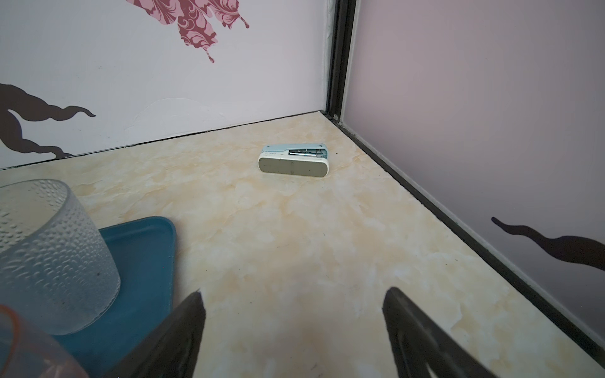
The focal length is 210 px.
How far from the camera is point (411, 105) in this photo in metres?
0.345

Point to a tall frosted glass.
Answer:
[55, 255]

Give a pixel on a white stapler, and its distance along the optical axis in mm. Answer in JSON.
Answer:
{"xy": [292, 162], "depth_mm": 316}

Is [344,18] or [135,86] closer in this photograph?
[135,86]

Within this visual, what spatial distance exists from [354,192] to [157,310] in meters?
0.256

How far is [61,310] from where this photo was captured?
0.157 meters

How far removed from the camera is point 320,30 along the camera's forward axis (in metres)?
0.459

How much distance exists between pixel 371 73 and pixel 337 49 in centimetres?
10.6

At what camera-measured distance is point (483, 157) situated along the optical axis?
0.876ft

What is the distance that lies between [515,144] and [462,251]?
12.7cm

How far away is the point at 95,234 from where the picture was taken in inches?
6.86

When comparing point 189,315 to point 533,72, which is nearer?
point 189,315

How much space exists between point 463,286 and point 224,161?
0.351 m

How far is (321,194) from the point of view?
30.2cm

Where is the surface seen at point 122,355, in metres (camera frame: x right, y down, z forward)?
(-0.135, 0.126, 0.165)

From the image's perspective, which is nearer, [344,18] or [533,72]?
[533,72]

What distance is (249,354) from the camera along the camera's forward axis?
0.167m

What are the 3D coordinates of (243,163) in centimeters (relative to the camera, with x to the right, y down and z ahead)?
(-8.9, -3.1, 36.3)

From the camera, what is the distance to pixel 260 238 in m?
0.248
